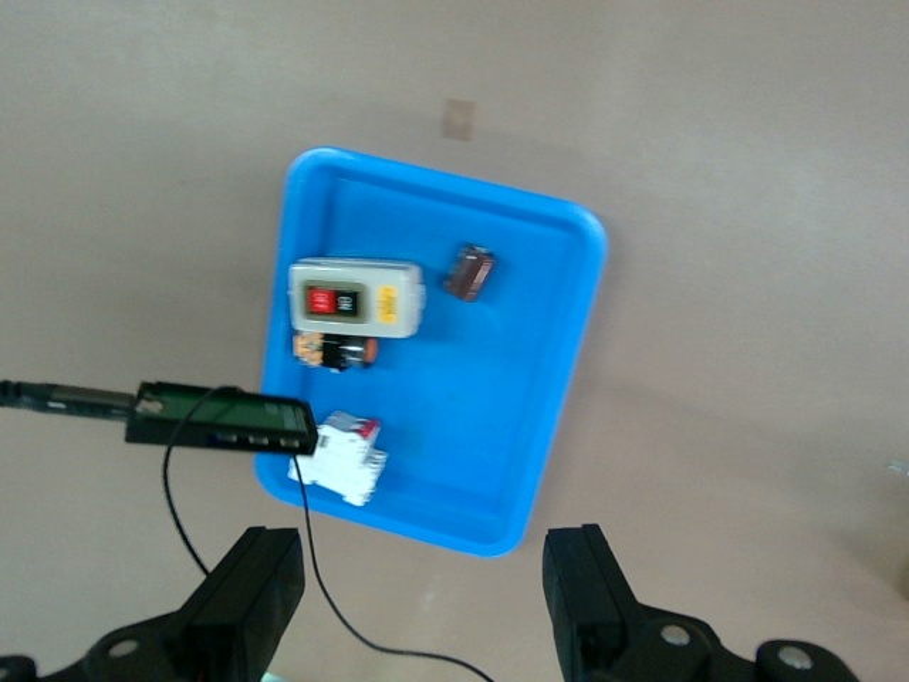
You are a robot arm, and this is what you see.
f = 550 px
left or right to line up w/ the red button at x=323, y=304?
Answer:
Left
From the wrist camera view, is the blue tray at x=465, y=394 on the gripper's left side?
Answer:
No
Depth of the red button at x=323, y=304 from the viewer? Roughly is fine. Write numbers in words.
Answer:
Forty-four centimetres
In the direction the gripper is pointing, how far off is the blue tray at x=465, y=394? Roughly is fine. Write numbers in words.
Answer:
Thirty-four centimetres
